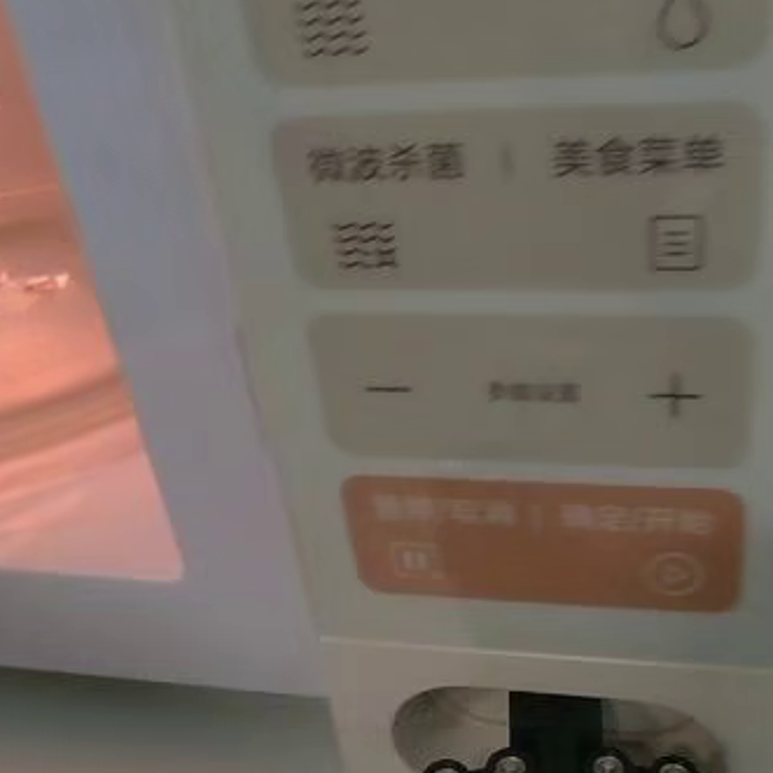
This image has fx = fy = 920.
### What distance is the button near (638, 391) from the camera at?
0.120 meters

